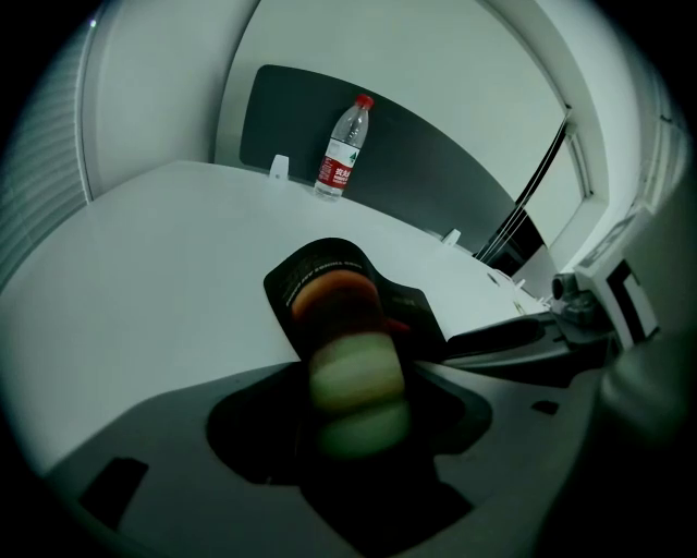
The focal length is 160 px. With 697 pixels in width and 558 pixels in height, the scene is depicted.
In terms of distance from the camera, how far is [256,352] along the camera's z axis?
0.347ft

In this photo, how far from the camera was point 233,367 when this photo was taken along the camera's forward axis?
0.302 feet

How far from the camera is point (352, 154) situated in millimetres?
269

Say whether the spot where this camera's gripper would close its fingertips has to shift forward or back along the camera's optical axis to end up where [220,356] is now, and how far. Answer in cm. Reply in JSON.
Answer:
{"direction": "back", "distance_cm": 1.8}

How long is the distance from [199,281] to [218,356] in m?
0.074

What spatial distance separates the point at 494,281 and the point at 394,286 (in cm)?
52.3

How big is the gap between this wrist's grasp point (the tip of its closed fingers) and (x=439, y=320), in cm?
15.4

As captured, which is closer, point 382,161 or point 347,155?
point 347,155

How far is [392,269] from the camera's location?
0.249 metres

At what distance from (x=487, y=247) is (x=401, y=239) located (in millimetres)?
804

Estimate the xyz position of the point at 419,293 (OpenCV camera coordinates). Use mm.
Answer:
(104, 23, 233)

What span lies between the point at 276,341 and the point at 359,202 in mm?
391

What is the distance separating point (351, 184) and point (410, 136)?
0.582ft

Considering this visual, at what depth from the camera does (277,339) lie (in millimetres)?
120

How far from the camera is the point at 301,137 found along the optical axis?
0.918 feet

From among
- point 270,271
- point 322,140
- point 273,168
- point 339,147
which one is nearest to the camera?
point 270,271

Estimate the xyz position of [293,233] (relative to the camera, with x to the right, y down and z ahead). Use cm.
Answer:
(-7.9, -6.2, 21.6)

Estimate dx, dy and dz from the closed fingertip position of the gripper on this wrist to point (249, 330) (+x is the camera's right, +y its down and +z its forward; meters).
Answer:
(-0.087, -0.012, 0.004)

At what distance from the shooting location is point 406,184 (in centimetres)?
36.7

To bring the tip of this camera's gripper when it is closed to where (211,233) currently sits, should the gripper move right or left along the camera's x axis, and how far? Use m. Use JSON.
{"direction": "left", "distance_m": 0.174}

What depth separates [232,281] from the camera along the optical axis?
0.134m

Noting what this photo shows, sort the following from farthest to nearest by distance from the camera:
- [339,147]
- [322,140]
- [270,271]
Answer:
[322,140], [339,147], [270,271]

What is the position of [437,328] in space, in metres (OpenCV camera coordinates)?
(0.104, 0.060, 0.177)

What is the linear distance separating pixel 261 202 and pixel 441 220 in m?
0.467

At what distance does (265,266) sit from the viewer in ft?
0.528

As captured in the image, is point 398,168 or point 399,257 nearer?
point 399,257

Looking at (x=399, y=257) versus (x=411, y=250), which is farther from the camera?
(x=411, y=250)
